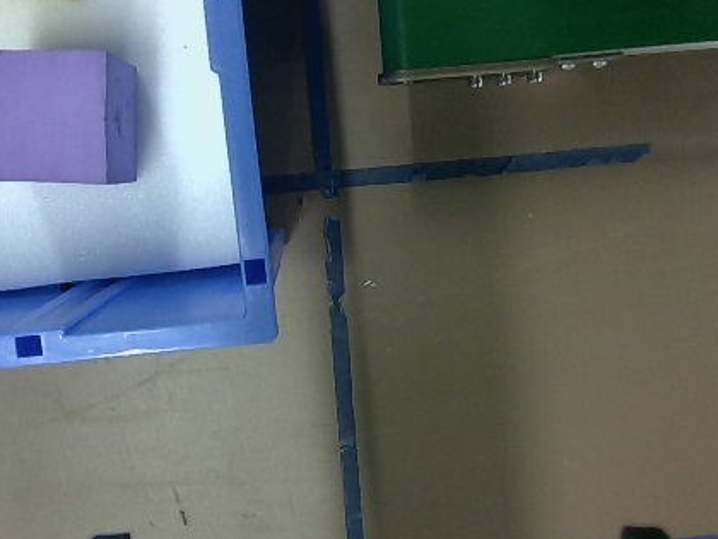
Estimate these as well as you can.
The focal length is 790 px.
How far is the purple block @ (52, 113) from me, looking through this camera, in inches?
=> ~13.7 inches.
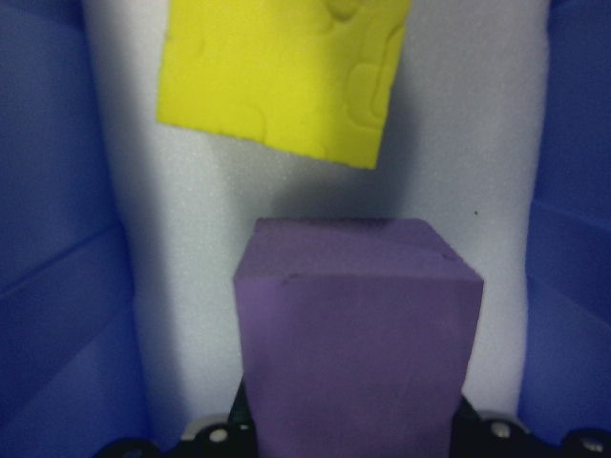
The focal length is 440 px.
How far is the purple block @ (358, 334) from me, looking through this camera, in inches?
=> ~4.1 inches.
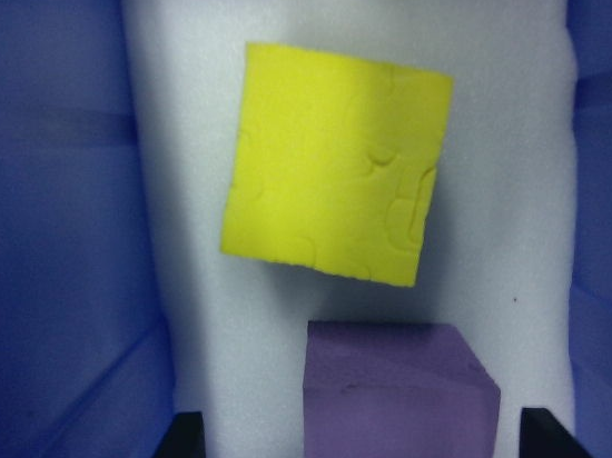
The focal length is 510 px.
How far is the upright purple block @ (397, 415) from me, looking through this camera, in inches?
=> ~6.2 inches.
